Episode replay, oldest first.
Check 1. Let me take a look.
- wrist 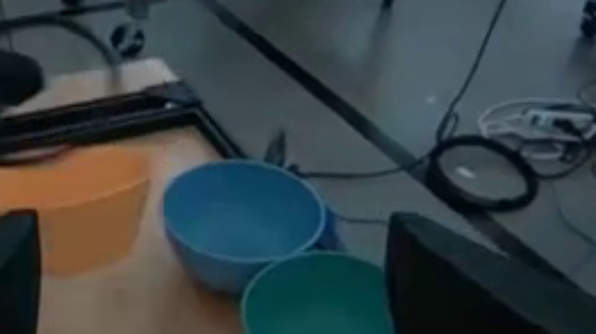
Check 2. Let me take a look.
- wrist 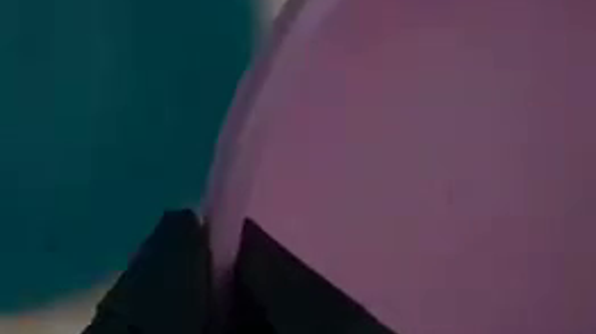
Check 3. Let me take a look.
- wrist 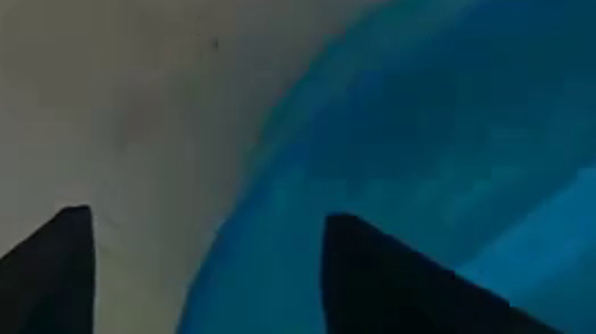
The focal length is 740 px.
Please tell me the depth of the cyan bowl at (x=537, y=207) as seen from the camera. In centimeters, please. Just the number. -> 14
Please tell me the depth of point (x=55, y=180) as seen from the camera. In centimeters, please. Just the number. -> 13
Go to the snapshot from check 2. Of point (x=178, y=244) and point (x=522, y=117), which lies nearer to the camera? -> point (x=178, y=244)
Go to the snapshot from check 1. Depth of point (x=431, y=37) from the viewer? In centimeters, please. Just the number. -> 305
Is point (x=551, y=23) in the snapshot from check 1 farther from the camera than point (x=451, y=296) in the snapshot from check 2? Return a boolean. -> true
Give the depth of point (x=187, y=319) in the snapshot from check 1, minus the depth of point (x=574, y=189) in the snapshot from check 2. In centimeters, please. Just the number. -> 52
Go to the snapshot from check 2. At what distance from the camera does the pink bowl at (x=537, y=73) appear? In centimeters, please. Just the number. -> 13
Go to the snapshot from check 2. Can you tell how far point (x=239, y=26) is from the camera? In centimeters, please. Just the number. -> 21
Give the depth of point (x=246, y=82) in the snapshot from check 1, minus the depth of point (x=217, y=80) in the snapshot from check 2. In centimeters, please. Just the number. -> 240
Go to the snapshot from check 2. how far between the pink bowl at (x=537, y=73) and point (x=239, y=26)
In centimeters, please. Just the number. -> 10
